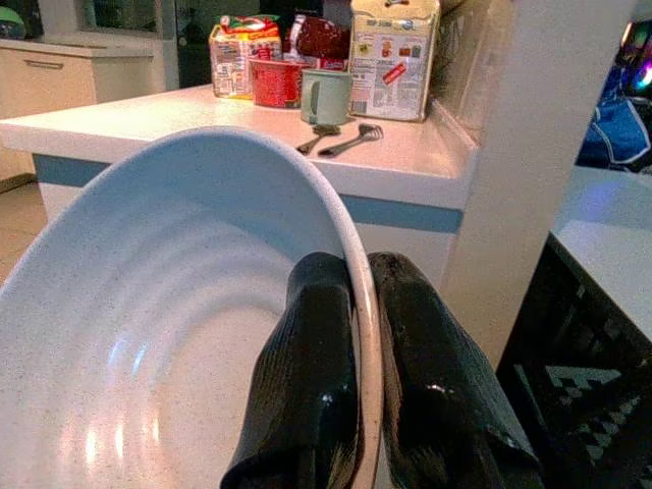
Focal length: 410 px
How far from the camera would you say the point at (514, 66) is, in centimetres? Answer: 37.5 centimetres
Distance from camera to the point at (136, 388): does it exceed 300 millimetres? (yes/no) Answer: no
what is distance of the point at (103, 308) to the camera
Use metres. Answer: 0.157 metres
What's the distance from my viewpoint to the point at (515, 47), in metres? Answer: 0.368 metres
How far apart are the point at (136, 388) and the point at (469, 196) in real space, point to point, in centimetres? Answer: 37.1 centimetres
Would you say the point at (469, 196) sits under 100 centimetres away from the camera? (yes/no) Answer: yes
